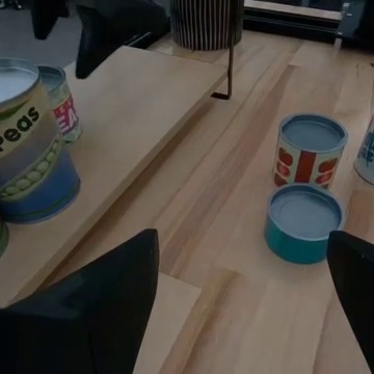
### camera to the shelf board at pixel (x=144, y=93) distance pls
about 40.1 centimeters

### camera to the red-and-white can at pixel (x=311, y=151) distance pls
about 30.3 centimeters

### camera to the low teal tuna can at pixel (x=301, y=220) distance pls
about 29.2 centimeters

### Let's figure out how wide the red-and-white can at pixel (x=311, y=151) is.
about 6.0 centimeters

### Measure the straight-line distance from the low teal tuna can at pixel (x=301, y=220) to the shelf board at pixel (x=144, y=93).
about 24.1 centimeters

